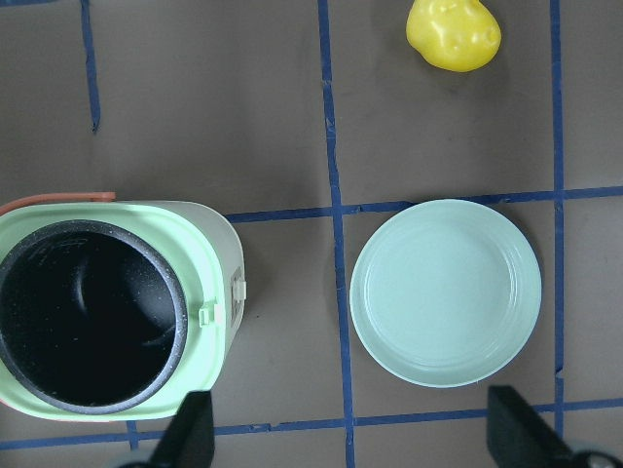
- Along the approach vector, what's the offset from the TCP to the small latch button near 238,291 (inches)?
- roughly 9.7 inches
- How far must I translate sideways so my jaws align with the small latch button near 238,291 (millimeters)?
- 81 millimeters to the left
